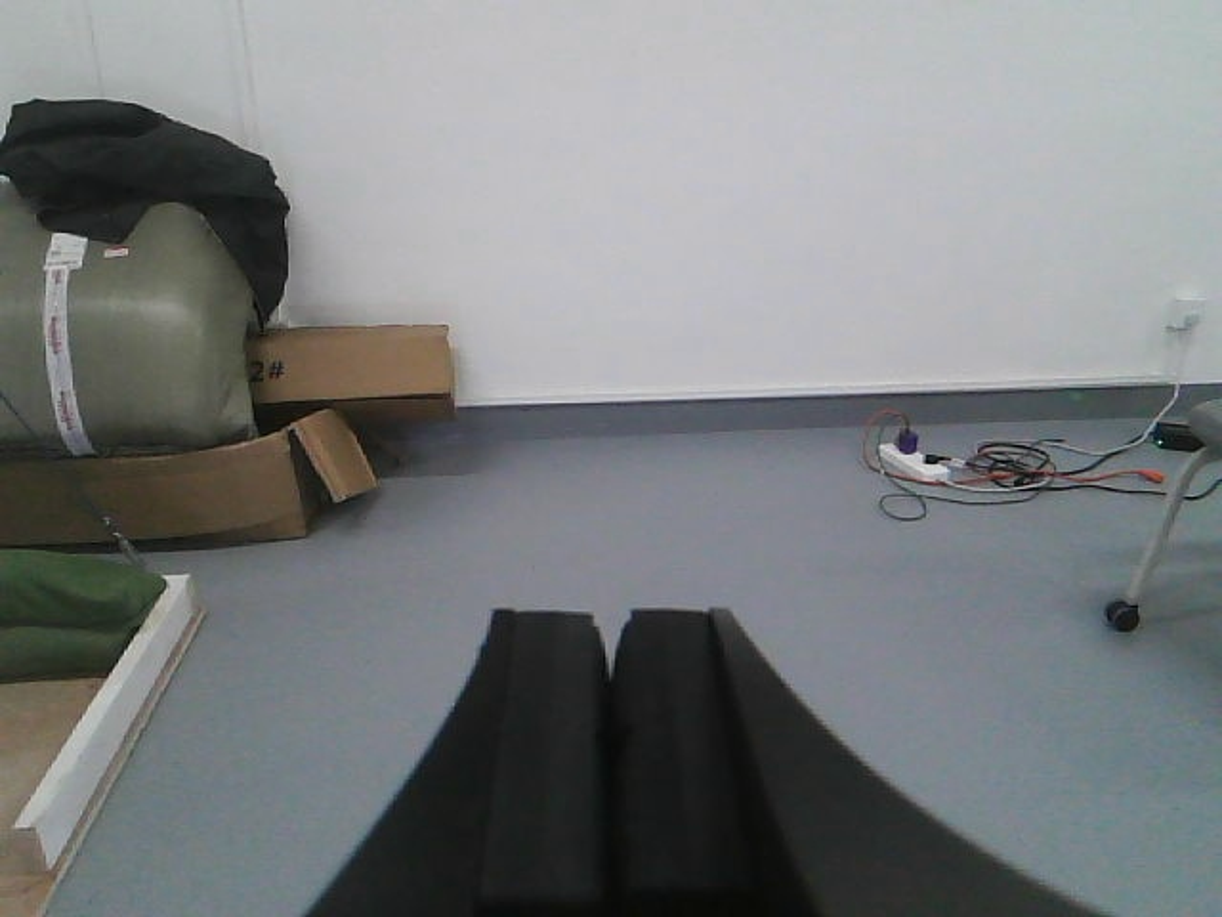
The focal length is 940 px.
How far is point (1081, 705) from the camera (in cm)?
154.4
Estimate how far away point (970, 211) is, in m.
2.50
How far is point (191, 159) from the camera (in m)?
2.07
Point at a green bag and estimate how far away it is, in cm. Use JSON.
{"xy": [73, 612], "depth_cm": 155.7}
